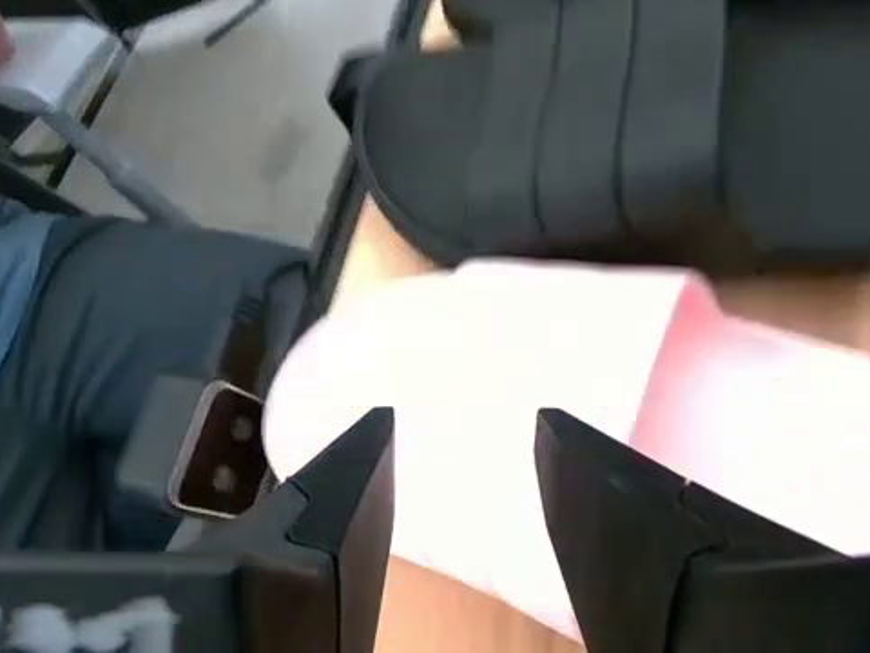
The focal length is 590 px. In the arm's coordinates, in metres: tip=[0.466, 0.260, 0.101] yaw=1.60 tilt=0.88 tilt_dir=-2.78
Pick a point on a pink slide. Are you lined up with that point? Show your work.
Pink slide: pixel (550, 383)
Where the gripper would land if lowered straight down: (530, 489)
Offset right in the picture ≈ 0.010 m
Offset up in the picture ≈ 0.025 m
Picture right, in the arm's axes = (cos(yaw), sin(yaw)) = (cos(1.60), sin(1.60)) = (-0.029, 1.000)
Picture up, in the arm's axes = (-sin(yaw), cos(yaw)) = (-1.000, -0.029)
Move = offset right · picture right + offset up · picture up = 0.010 · (-0.029, 1.000) + 0.025 · (-1.000, -0.029) = (-0.025, 0.009) m
Goal = tip + move = (0.466, 0.260) + (-0.025, 0.009) = (0.441, 0.269) m
Length of the move = √((-0.025)² + 0.009²) = 0.027 m
Lined up (within 0.02 m)? 0.027 ≥ 0.02, so no
